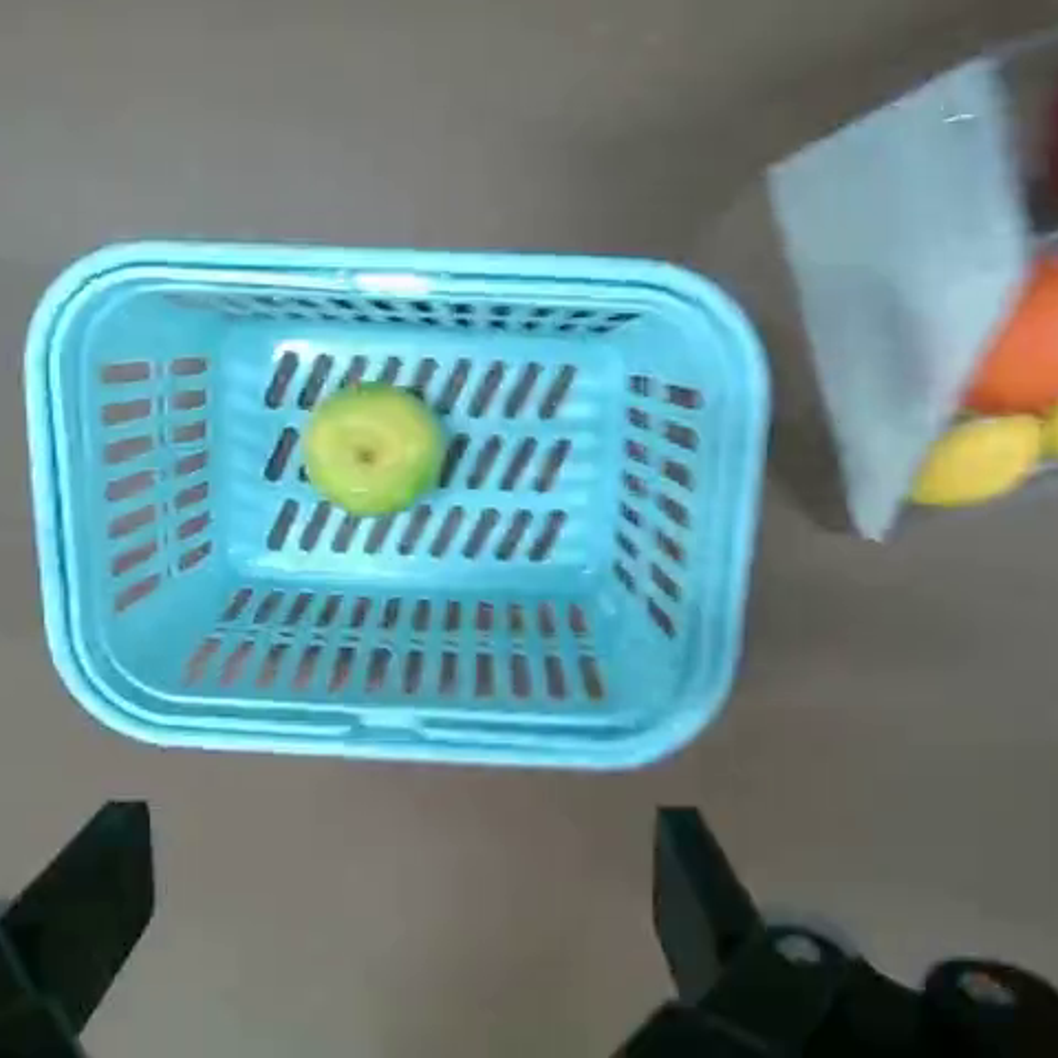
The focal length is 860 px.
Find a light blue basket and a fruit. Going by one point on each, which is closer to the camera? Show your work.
Light blue basket: pixel (545, 616), depth ≈ 54.0 cm
Fruit: pixel (373, 446), depth ≈ 48.5 cm
Depths: 48.5 < 54.0
Closer: fruit
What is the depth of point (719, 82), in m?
0.50
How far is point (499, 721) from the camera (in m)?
0.42
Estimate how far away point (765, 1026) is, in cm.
8.0
